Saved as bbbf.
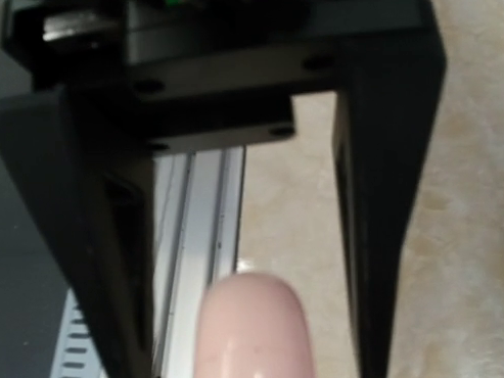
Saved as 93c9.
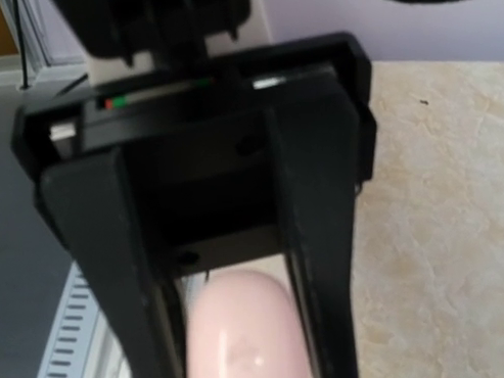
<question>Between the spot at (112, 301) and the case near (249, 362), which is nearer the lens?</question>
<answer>In this photo, of the case near (249, 362) and the spot at (112, 301), the one closer to the camera is the case near (249, 362).</answer>
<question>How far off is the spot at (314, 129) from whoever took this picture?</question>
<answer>Relative to the camera, the spot at (314, 129) sits at a depth of 4.7 inches.</answer>
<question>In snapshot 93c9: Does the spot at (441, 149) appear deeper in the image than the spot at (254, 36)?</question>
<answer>Yes.</answer>
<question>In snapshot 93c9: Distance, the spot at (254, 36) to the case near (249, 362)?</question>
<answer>The straight-line distance between the spot at (254, 36) and the case near (249, 362) is 3.7 inches.</answer>
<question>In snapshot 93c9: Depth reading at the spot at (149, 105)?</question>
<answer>Seen from the camera, the spot at (149, 105) lies at a depth of 5.1 inches.</answer>
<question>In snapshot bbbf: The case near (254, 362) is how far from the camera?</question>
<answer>The case near (254, 362) has a depth from the camera of 3.2 inches.</answer>
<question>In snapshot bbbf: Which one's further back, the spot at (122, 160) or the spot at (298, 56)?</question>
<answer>In terms of distance to the camera, between the spot at (122, 160) and the spot at (298, 56) the larger belongs to the spot at (122, 160).</answer>
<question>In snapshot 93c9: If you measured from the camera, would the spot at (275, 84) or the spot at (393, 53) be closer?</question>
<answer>Between the spot at (393, 53) and the spot at (275, 84), the nearer to the camera turns out to be the spot at (275, 84).</answer>
